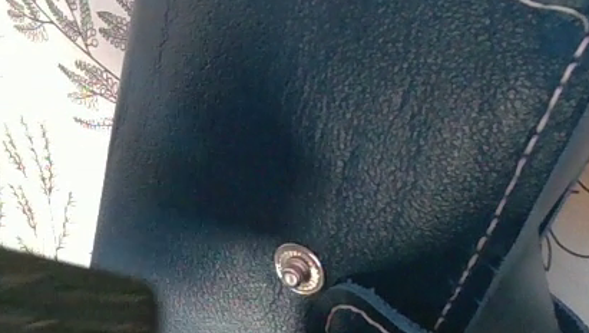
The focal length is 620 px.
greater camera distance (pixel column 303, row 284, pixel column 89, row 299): pixel column 303, row 284
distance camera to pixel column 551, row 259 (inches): 3.5
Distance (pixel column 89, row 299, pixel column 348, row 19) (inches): 1.8
